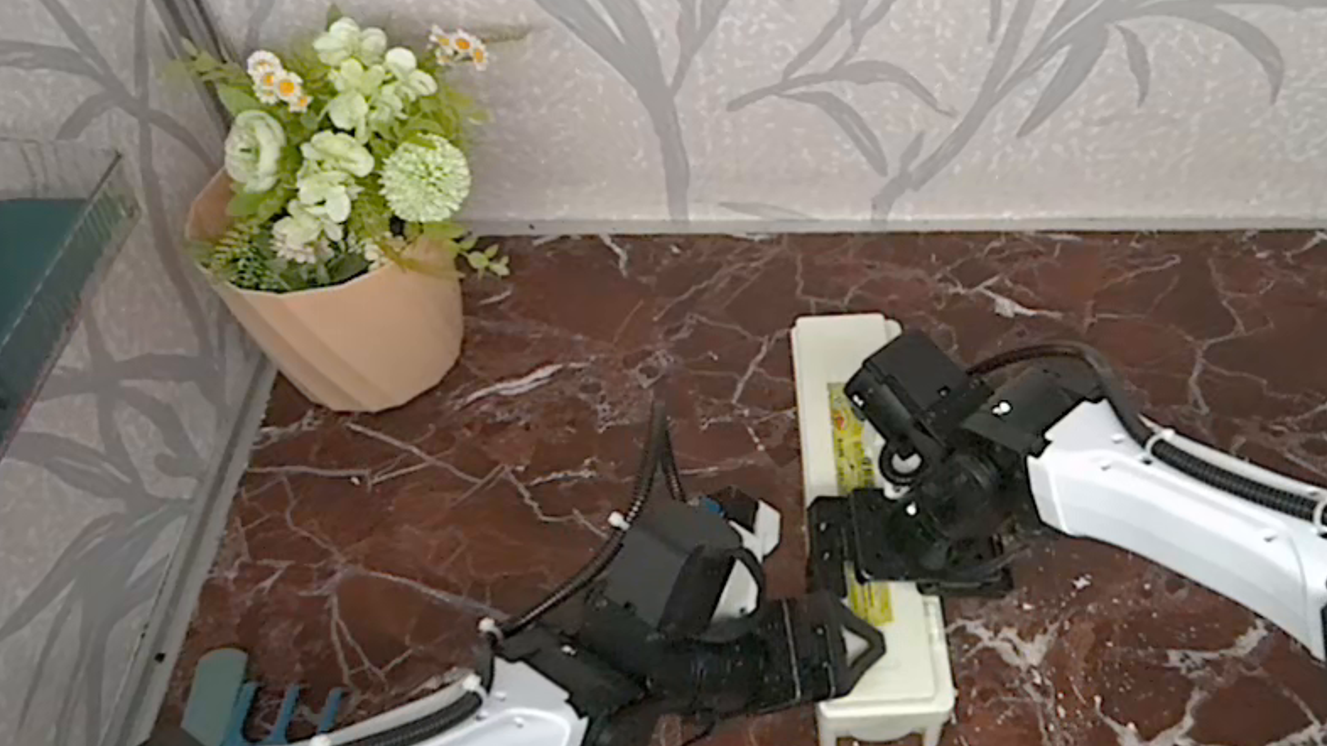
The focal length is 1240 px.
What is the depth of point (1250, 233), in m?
1.240
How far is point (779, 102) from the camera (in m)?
1.166
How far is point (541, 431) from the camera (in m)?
1.086
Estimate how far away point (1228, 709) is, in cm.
92.0
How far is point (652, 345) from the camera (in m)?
1.145
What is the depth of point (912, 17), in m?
1.097
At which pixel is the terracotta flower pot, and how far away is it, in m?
(389, 335), 0.970 m
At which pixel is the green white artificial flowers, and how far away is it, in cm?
(343, 162), 88.0 cm
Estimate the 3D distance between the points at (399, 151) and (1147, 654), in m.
0.669
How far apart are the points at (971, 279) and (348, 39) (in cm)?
59.0
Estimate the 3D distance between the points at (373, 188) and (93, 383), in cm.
28.2
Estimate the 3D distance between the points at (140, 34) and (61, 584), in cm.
44.4
